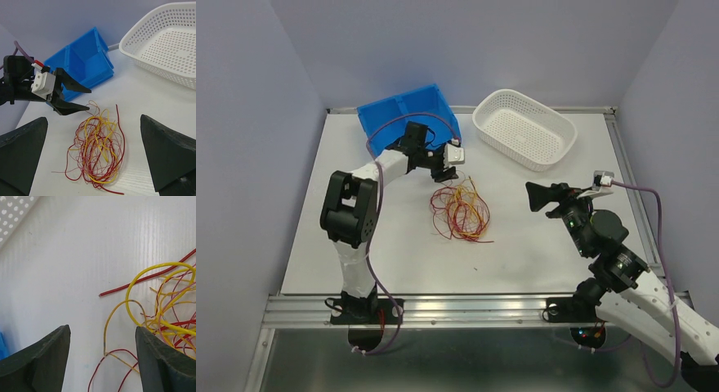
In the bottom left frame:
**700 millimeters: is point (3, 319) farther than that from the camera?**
no

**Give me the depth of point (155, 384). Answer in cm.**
Looks like 8.6 centimeters.

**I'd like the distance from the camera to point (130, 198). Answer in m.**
Roughly 0.252 meters from the viewpoint.

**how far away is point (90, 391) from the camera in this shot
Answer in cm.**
I'd say 22.6 centimeters.

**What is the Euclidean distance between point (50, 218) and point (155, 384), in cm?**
My estimate is 25.6 centimeters.

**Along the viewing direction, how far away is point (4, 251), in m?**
Looks like 0.298 meters.

